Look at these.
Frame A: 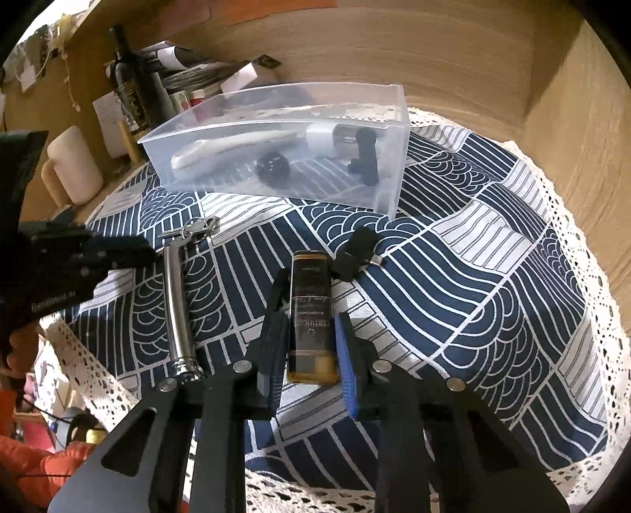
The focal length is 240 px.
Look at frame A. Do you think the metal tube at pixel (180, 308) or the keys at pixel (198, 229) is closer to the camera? The metal tube.
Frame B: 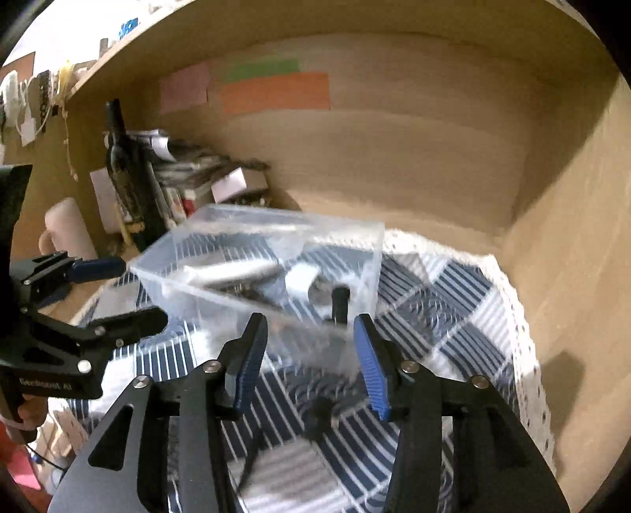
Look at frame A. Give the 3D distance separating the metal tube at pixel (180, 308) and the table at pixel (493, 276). ~197 millimetres.
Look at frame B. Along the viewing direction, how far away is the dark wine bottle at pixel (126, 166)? ~287 millimetres.
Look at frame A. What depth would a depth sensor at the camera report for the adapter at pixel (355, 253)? ~157 millimetres.
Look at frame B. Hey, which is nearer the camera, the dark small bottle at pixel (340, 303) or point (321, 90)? The dark small bottle at pixel (340, 303).
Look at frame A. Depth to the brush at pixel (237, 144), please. ~169 millimetres.
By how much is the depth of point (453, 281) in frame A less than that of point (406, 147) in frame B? 178 millimetres.
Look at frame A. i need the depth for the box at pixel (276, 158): ~172 millimetres.
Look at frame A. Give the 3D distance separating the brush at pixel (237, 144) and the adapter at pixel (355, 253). ~123 millimetres.
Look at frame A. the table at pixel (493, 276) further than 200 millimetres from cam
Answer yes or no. No.
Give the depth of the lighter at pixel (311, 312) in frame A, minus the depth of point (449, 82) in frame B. -103 millimetres.
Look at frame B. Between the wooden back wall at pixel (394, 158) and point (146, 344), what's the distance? ~420 millimetres.
